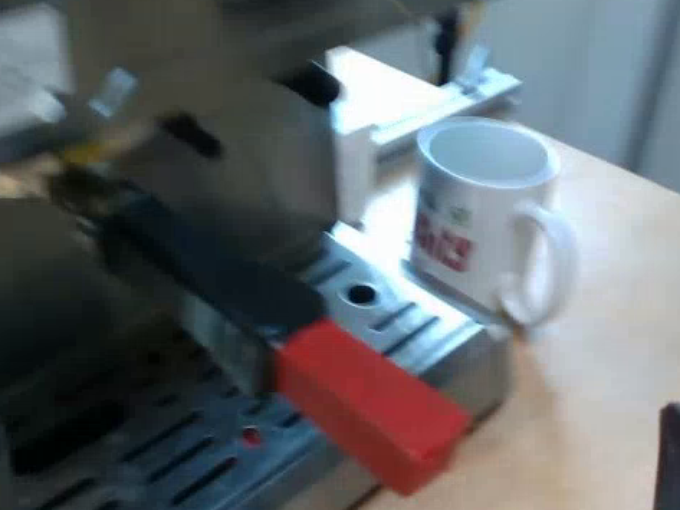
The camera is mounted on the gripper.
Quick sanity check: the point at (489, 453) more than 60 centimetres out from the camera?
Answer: no
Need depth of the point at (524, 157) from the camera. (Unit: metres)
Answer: roughly 0.548 metres
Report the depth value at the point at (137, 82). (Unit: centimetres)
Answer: roughly 21.8 centimetres
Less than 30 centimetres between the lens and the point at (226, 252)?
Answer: yes
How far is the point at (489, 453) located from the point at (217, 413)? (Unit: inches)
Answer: roughly 6.0 inches
